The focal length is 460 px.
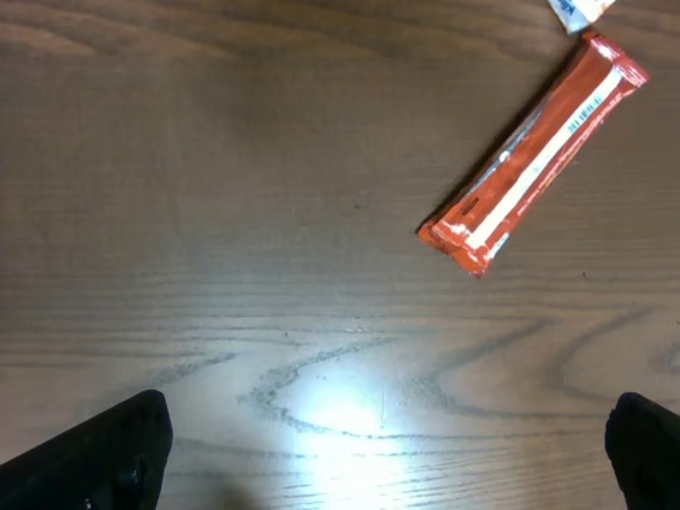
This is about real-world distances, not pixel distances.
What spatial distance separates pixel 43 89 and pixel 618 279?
0.390m

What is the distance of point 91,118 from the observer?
27.5cm

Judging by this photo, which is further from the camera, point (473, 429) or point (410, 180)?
point (473, 429)

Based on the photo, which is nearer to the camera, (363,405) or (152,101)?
(152,101)

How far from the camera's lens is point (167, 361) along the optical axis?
297mm

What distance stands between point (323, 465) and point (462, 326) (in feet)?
0.441

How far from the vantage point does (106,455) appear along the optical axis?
83 millimetres

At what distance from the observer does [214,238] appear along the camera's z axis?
0.952 ft

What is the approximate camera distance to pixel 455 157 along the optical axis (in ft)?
0.977

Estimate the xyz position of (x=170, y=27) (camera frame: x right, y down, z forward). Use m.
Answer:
(-0.096, -0.130, 0.273)

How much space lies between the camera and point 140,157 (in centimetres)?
28.0

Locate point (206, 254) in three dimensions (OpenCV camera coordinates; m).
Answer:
(-0.081, 0.000, 0.291)

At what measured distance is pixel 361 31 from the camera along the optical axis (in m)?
0.283

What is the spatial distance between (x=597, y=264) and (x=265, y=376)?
0.807 ft

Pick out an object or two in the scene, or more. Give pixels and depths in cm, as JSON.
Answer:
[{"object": "bar", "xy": [531, 156], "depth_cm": 28.3}]

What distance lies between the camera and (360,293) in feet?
0.996

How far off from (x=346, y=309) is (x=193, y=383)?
107mm
